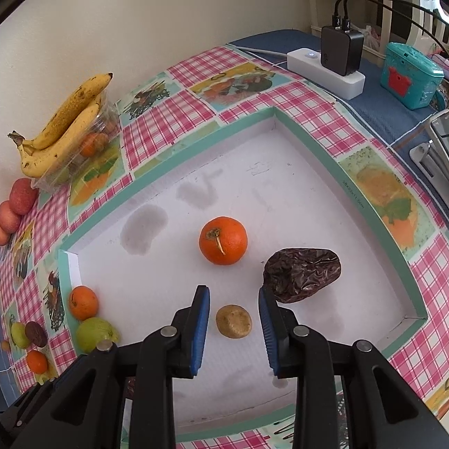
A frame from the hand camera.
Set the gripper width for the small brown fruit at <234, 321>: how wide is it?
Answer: Looks like 2.5cm.
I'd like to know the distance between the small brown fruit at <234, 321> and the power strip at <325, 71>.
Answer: Best guess: 30.1cm.
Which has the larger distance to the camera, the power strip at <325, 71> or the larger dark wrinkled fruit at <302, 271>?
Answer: The farther one is the power strip.
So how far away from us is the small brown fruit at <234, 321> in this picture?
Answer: I'd estimate 13.5cm.
